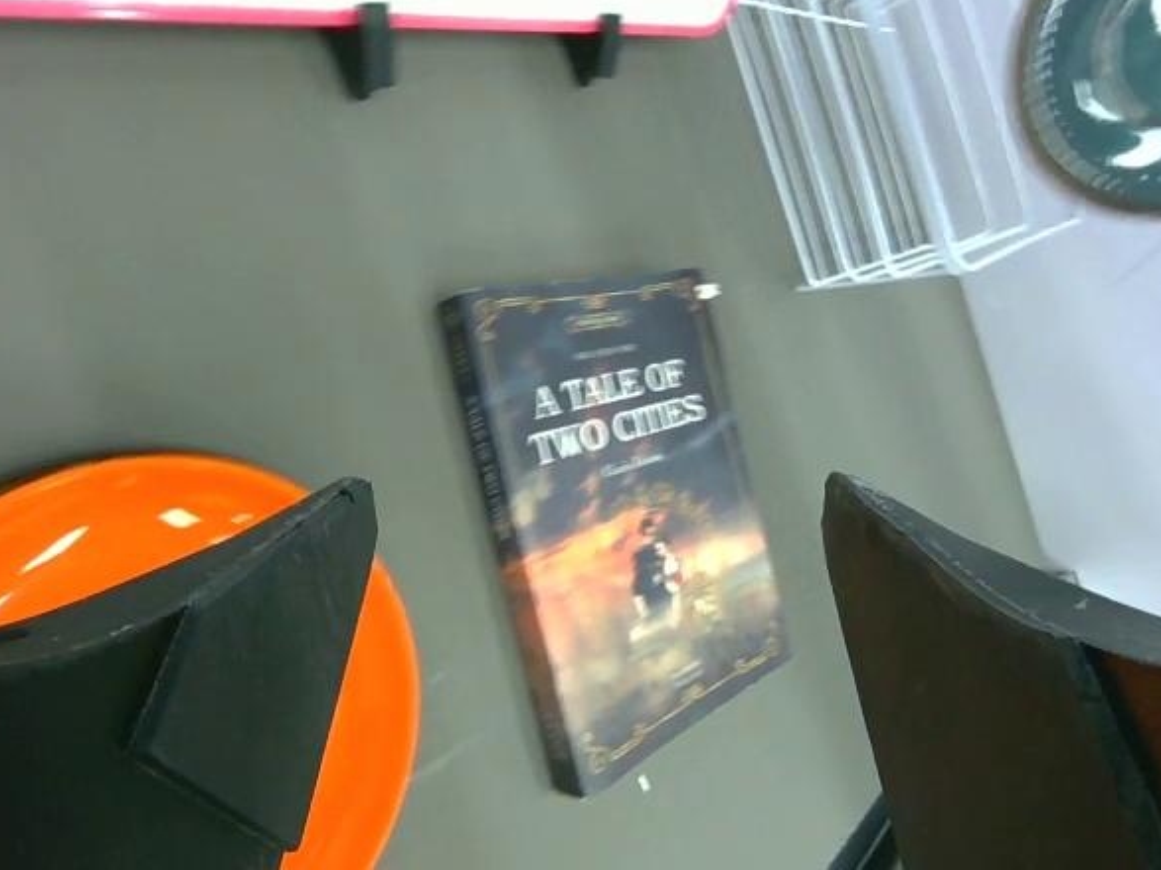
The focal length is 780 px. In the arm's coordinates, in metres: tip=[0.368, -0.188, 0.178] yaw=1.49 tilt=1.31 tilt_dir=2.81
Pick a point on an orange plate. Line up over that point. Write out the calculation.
Orange plate: pixel (80, 528)
Going straight down, the gripper lands at: (287, 570)
Gap right in the image ≈ -0.065 m
Gap up in the image ≈ 0.004 m
Image right, in the arm's axes = (cos(yaw), sin(yaw)) = (cos(1.49), sin(1.49)) = (0.081, 0.997)
Image up, in the arm's axes = (-sin(yaw), cos(yaw)) = (-0.997, 0.081)
Move = gap right × image right + gap up × image up = -0.065 × (0.081, 0.997) + 0.004 × (-0.997, 0.081) = (-0.009, -0.064) m
Goal = tip + move = (0.368, -0.188) + (-0.009, -0.064) = (0.359, -0.252) m
Distance to move = √((-0.009)² + (-0.064)²) = 0.065 m
Lined up already (within 0.02 m)? 0.065 ≥ 0.02, so no
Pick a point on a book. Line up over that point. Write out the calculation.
Book: pixel (629, 542)
Going straight down, the gripper lands at: (287, 570)
Gap right in the image ≈ 0.145 m
Gap up in the image ≈ 0.022 m
Image right, in the arm's axes = (cos(yaw), sin(yaw)) = (cos(1.49), sin(1.49)) = (0.081, 0.997)
Image up, in the arm's axes = (-sin(yaw), cos(yaw)) = (-0.997, 0.081)
Move = gap right × image right + gap up × image up = 0.145 × (0.081, 0.997) + 0.022 × (-0.997, 0.081) = (-0.010, 0.146) m
Goal = tip + move = (0.368, -0.188) + (-0.010, 0.146) = (0.358, -0.042) m
Distance to move = √((-0.010)² + 0.146²) = 0.146 m
Lined up already (within 0.02 m)? 0.146 ≥ 0.02, so no
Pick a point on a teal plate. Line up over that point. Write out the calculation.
Teal plate: pixel (1118, 44)
Going straight down, the gripper lands at: (287, 570)
Gap right in the image ≈ 0.220 m
Gap up in the image ≈ 0.202 m
Image right, in the arm's axes = (cos(yaw), sin(yaw)) = (cos(1.49), sin(1.49)) = (0.081, 0.997)
Image up, in the arm's axes = (-sin(yaw), cos(yaw)) = (-0.997, 0.081)
Move = gap right × image right + gap up × image up = 0.220 × (0.081, 0.997) + 0.202 × (-0.997, 0.081) = (-0.184, 0.236) m
Goal = tip + move = (0.368, -0.188) + (-0.184, 0.236) = (0.184, 0.048) m
Distance to move = √((-0.184)² + 0.236²) = 0.299 m
Lined up already (within 0.02 m)? 0.299 ≥ 0.02, so no
